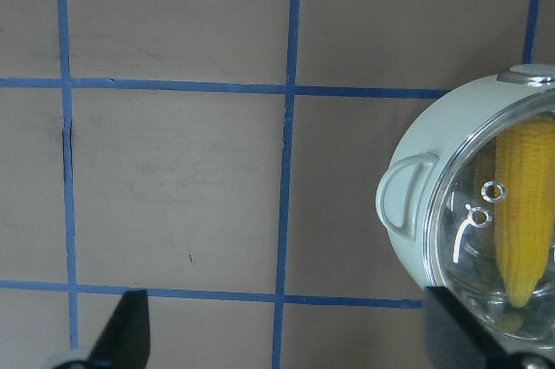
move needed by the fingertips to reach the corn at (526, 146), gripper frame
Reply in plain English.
Measured from the fingertips in the gripper frame, the corn at (526, 146) lies 22 centimetres to the right, 3 centimetres up and 22 centimetres forward.

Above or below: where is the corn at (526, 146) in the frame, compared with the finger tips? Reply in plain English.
The corn at (526, 146) appears above the finger tips in the frame.

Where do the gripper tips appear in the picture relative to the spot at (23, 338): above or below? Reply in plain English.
The gripper tips appear above the spot at (23, 338) in the picture.

